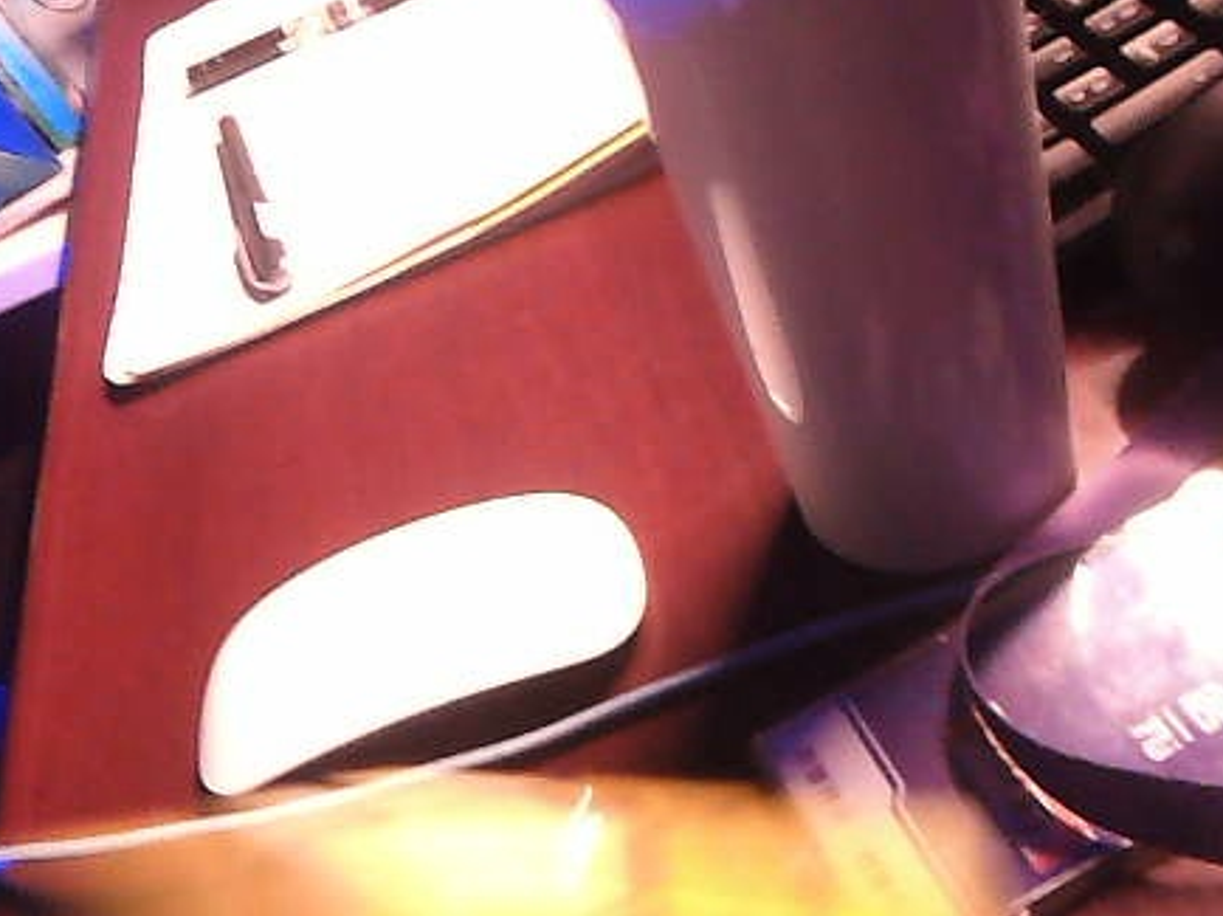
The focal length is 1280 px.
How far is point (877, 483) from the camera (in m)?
0.262
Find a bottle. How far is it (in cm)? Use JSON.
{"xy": [858, 238], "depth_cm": 21.5}
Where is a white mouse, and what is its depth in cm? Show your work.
Position in the image: (426, 632)
Opposite edges: (203, 705), (643, 573)
Size in pixels = sqrt((643 - 203)^2 + (705 - 573)^2) = 459 px
Physical size: about 11.4 cm
Distance = focal length * physical size / size in pixels = 1280 * 11.4 / 459 = 31.8 cm
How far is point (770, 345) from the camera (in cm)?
24.5
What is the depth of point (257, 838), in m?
0.290
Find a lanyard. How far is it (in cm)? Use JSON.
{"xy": [1153, 675], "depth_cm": 24.3}
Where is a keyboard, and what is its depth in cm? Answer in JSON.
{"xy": [1182, 40], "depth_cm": 31.5}
